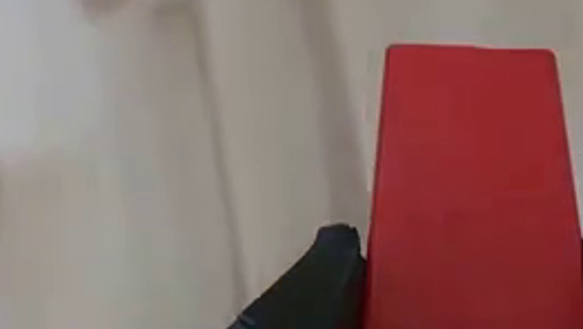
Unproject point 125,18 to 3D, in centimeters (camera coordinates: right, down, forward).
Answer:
(-5.5, -5.0, 25.7)

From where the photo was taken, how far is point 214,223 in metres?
0.235

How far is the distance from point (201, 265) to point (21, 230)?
2.51 inches

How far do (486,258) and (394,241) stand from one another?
0.013 meters

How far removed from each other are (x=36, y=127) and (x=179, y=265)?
0.233ft

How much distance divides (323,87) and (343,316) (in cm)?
15.9

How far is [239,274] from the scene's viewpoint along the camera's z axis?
0.752ft

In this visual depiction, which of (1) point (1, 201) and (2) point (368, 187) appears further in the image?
(1) point (1, 201)

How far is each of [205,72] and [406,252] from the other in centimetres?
15.9

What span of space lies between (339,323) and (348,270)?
1.4cm

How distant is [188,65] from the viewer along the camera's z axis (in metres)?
0.247

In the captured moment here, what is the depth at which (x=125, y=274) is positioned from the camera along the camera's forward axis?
0.240 metres

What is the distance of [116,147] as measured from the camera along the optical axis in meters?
0.249

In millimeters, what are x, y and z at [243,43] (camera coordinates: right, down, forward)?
(-15, -40, 243)

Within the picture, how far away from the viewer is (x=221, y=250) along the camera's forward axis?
0.232 metres

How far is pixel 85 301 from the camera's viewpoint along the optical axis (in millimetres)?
242

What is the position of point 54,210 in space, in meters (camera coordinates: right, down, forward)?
(-0.076, 0.015, 0.251)

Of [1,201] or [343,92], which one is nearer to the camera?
[343,92]

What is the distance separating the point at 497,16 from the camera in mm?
220

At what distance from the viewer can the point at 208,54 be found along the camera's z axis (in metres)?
0.246
